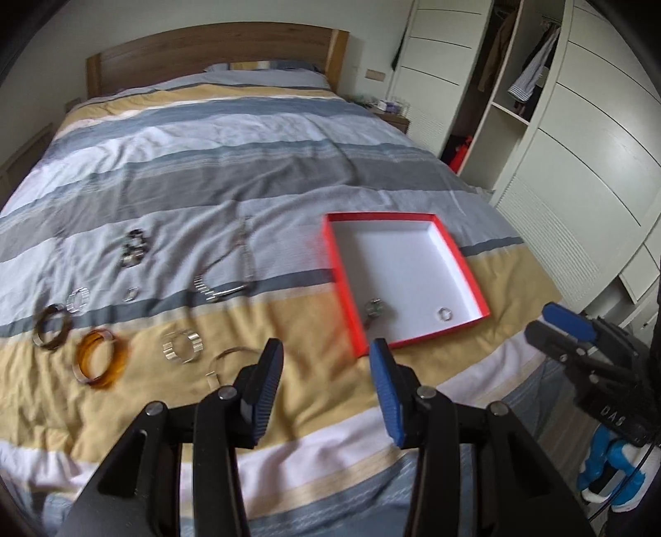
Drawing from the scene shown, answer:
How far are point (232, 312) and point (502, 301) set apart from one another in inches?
17.06

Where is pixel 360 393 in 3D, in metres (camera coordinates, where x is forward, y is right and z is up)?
(0.254, 0.035, -0.124)

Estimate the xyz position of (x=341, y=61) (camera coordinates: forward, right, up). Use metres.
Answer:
(1.328, 0.102, 1.557)

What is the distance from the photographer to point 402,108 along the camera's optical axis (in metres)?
1.58

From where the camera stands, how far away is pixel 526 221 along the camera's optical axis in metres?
0.96

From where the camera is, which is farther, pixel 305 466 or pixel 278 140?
pixel 278 140

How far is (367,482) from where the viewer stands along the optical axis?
176mm

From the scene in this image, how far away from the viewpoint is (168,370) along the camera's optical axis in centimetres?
22.0

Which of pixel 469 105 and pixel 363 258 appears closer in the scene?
pixel 363 258

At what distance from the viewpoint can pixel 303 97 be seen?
1.05 metres

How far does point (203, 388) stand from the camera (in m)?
0.22

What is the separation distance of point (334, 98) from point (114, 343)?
1.40m

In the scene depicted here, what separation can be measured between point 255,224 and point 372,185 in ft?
0.89

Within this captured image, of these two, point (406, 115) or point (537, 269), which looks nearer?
point (537, 269)

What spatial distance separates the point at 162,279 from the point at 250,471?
25.4 cm

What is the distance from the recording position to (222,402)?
69 millimetres

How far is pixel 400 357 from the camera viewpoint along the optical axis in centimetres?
28.9

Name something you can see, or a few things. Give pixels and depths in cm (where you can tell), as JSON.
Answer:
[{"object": "watch", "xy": [374, 309], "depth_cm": 31.7}, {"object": "bedspread", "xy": [247, 174], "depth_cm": 47.1}, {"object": "amber bangle", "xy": [100, 358]}, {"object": "red box", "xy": [345, 264]}]
